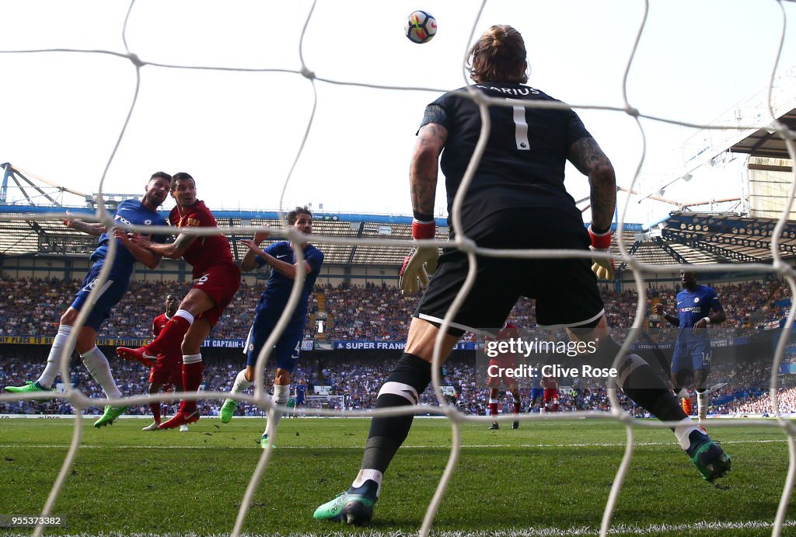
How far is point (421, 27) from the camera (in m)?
5.26
